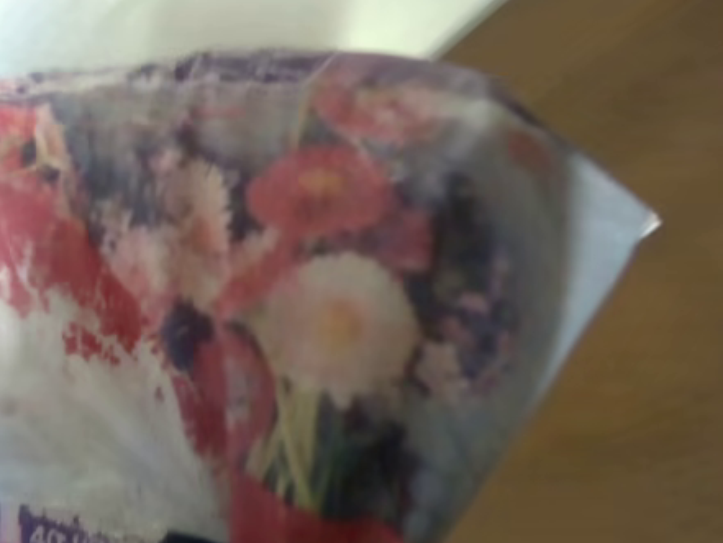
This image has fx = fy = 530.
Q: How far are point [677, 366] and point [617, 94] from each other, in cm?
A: It's about 8.8 cm.
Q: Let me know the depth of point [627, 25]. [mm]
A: The camera is 186 mm from point [627, 25].
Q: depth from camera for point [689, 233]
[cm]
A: Depth: 17.1 cm.
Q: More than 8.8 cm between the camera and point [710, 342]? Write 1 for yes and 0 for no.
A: 1
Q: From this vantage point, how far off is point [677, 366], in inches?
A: 6.6 in from the camera.
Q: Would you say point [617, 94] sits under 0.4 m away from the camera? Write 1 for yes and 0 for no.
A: 1
